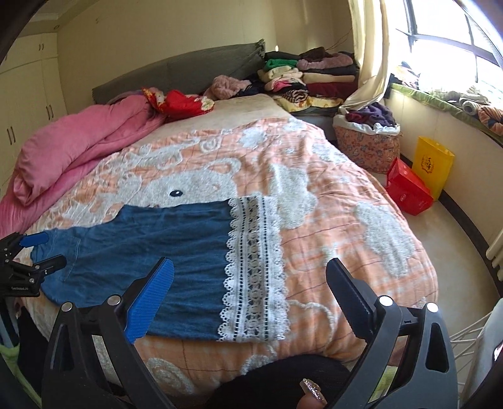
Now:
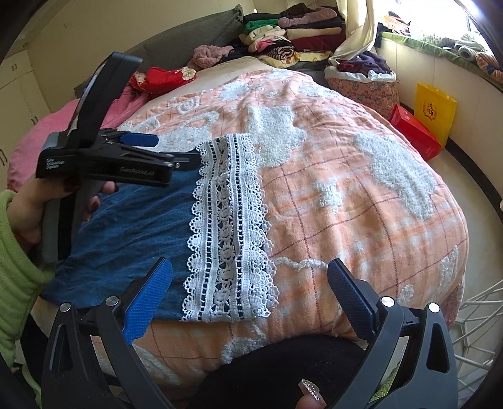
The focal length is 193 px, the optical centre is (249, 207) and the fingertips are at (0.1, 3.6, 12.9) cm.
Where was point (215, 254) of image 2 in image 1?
[245, 294]
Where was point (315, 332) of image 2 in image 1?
[311, 352]
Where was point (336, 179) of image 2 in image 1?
[337, 244]
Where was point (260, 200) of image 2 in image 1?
[281, 257]
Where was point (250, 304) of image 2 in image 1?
[274, 330]
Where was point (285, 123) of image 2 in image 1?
[301, 187]
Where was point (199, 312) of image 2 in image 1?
[234, 335]
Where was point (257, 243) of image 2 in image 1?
[278, 289]
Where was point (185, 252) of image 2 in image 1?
[221, 290]
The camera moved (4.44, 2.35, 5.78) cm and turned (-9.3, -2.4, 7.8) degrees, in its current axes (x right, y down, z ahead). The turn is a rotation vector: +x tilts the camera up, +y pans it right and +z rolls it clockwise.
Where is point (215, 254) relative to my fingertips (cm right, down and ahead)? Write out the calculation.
Match in image 1: (245, 294)
Lens distortion: small
With the camera's turn undone = (245, 294) rotated by (9.3, 2.4, -7.8) degrees = (262, 258)
Disparity in x = 262 - 215 = 47 px
Pixels from centre = 262 - 249 = 13 px
Depth = (focal length × move right - pixels from centre × move ahead) / disparity = (193 × 4.44 - 13 × 5.78) / 47 = (856.92 - 75.14) / 47 = 781.78 / 47 = 16.6 cm
Right of the camera ≈ -3.0 cm
Down from the camera ≈ 4.2 cm
Offset = (right, down, depth) - fingertips = (-3.0, 4.2, 16.6) - (0.1, 3.6, 12.9) = (-3.1, 0.6, 3.7) cm
Would closing now pinch that exact spot? no
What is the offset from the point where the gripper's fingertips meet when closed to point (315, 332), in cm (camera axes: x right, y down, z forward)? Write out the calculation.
Match in image 1: (311, 352)
Lens distortion: too large to triangulate
Depth by eye ≈ 12.6 cm
Right of the camera ≈ 5.4 cm
Down from the camera ≈ 10.2 cm
Offset = (right, down, depth) - fingertips = (5.4, 10.2, 12.6) - (0.1, 3.6, 12.9) = (5.3, 6.6, -0.3) cm
Would closing now pinch that exact spot? no
